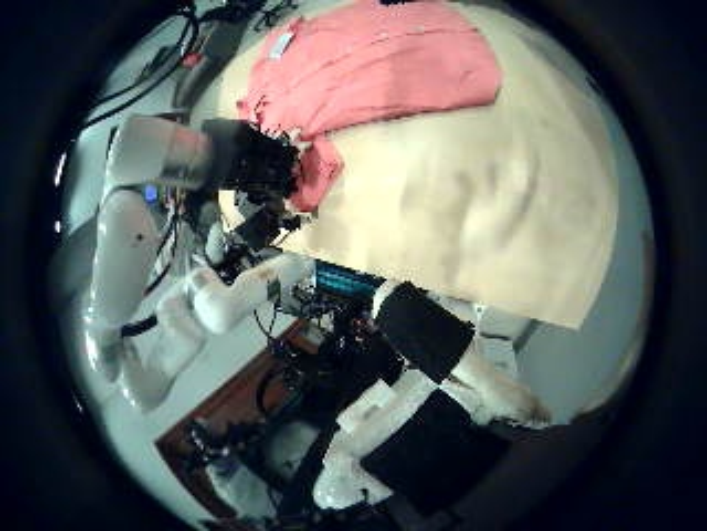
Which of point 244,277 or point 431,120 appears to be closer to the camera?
point 431,120

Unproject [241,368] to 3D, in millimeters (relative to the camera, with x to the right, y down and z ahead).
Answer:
(-985, 992, 1201)

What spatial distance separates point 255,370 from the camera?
1.23 metres

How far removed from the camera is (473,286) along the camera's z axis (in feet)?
0.86

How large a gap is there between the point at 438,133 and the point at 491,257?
222 millimetres

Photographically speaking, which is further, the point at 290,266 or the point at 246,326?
the point at 246,326

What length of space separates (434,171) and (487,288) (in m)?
0.23

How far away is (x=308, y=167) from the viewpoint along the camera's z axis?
0.33m

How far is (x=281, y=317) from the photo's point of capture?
1787mm

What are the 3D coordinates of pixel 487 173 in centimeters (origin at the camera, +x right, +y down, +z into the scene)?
(21.3, -13.4, 18.8)

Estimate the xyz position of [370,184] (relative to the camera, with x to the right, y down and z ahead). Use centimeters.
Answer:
(4.0, -14.1, 28.9)

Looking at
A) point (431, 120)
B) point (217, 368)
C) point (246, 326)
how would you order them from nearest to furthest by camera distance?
point (431, 120) → point (217, 368) → point (246, 326)

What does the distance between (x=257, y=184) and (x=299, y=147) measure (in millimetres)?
167

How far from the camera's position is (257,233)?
262mm

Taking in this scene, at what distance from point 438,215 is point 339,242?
213mm

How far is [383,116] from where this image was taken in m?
0.22

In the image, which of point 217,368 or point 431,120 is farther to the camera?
point 217,368

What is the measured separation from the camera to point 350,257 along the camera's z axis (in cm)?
37.5

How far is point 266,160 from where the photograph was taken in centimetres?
19.6

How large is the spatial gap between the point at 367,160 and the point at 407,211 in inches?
4.62

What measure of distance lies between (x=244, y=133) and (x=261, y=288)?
1.063 feet

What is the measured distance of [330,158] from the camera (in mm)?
293

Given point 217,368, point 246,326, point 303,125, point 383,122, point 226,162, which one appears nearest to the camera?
point 226,162
